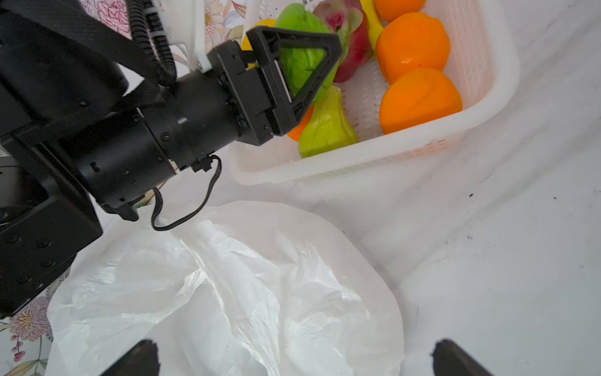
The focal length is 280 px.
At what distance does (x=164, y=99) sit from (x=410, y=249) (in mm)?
252

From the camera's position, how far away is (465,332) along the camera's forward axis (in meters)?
0.24

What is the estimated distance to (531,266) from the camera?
9.26 inches

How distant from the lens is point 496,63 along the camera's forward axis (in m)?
0.20

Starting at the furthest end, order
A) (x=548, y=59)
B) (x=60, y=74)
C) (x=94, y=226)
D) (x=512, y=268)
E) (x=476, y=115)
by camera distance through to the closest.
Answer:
(x=548, y=59)
(x=512, y=268)
(x=476, y=115)
(x=94, y=226)
(x=60, y=74)

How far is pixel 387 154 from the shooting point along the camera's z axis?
0.23 meters

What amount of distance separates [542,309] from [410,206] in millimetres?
127

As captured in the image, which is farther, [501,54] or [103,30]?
[501,54]

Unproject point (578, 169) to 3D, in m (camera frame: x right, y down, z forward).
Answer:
(0.230, -0.014, 0.241)

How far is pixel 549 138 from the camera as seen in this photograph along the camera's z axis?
25.8cm

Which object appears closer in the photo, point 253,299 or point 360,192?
point 253,299

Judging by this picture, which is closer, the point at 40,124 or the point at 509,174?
the point at 40,124

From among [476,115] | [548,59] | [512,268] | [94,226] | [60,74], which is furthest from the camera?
[548,59]

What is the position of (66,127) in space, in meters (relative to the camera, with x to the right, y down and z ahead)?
(-0.125, -0.030, 0.147)

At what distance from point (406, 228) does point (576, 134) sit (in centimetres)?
15.7

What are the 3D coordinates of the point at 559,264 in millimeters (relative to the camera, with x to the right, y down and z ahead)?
(204, 57, 227)

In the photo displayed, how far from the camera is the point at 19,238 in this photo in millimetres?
143

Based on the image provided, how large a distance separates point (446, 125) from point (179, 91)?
185 mm

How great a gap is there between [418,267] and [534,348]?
0.10m

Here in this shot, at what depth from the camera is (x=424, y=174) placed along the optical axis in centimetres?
30.5

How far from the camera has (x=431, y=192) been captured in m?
0.29

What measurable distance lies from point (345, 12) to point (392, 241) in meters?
0.23

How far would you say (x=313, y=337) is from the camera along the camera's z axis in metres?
0.21
